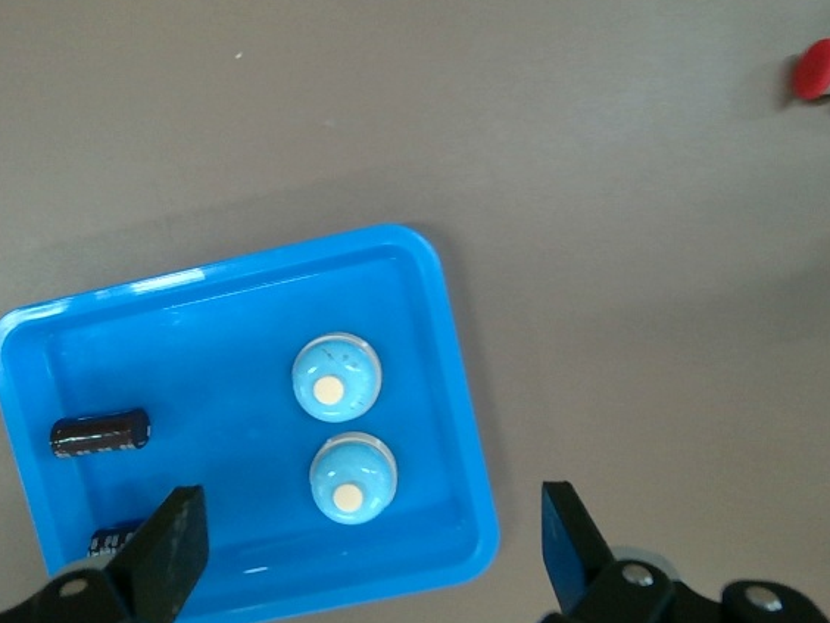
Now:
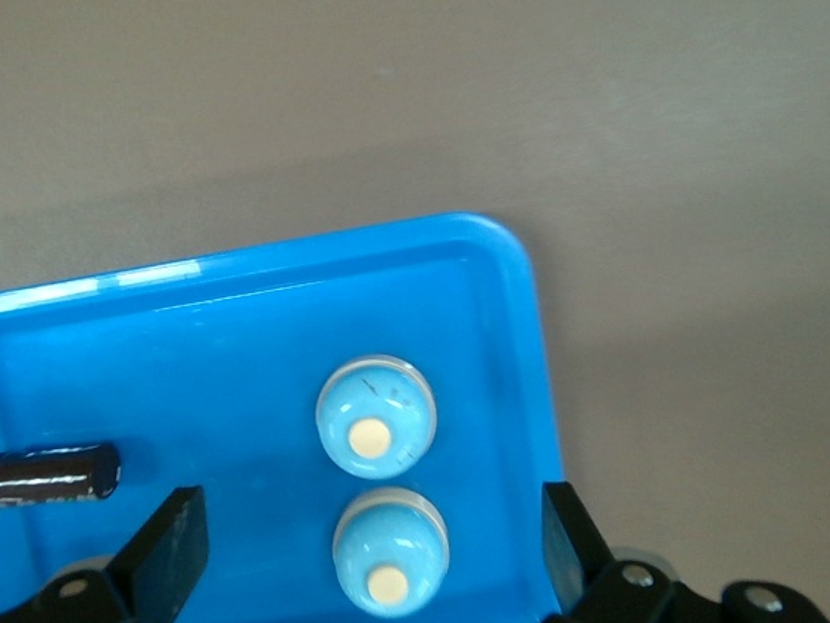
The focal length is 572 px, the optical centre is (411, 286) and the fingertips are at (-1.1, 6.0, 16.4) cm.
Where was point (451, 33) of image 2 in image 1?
[377, 91]
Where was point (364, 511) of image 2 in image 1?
[331, 449]
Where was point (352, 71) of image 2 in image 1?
[306, 123]
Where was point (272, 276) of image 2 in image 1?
[256, 277]
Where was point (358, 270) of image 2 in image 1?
[318, 269]
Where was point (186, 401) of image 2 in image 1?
[196, 374]
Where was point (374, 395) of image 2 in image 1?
[331, 360]
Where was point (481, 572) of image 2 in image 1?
[424, 493]
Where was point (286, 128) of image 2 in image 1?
[260, 168]
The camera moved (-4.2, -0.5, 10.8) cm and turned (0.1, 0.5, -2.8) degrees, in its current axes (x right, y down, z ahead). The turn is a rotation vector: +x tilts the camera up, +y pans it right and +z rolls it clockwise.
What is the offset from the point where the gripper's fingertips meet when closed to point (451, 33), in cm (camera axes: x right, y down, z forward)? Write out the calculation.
In image 1: (377, 91)
Lens distortion: small
Without the rotation = (377, 91) rotated by (-0.1, -0.5, 2.8) degrees = (382, 90)
Disparity in x = 382 - 451 = -69 px
Pixels from centre = 382 - 411 = -29 px
Depth = (focal length * move right - pixels from centre * move ahead) / disparity = (572 * (-4.2) - (-29) * 10.8) / (-69) = (-2402.4 - (-313.2)) / (-69) = -2089.2 / (-69) = 30.3 cm
Right of the camera = (x - centre x) * depth / focal length = (451 - 411) * 30.3 / 572 = 2.1 cm
Down from the camera = (y - centre y) * depth / focal length = (33 - 286) * 30.3 / 572 = -13.4 cm
Offset = (right, down, depth) - fingertips = (2.1, -13.4, 30.3) - (-1.1, 6.0, 16.4) = (3.2, -19.4, 13.9) cm
Between the fingers? no
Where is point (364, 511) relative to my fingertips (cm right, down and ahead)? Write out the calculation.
In image 1: (331, 449)
Lens distortion: small
Without the rotation = (331, 449) rotated by (-0.1, -0.5, 2.8) degrees = (318, 446)
Disparity in y = 446 - 511 = -65 px
Pixels from centre = 446 - 286 = 160 px
Depth = (focal length * move down - pixels from centre * move ahead) / disparity = (572 * (-0.5) - 160 * 10.8) / (-65) = (-286 - 1728) / (-65) = -2014 / (-65) = 31.0 cm
Right of the camera = (x - centre x) * depth / focal length = (364 - 411) * 31.0 / 572 = -2.5 cm
Down from the camera = (y - centre y) * depth / focal length = (511 - 286) * 31.0 / 572 = 12.2 cm
Offset = (right, down, depth) - fingertips = (-2.5, 12.2, 31.0) - (-1.1, 6.0, 16.4) = (-1.4, 6.2, 14.6) cm
Between the fingers? no
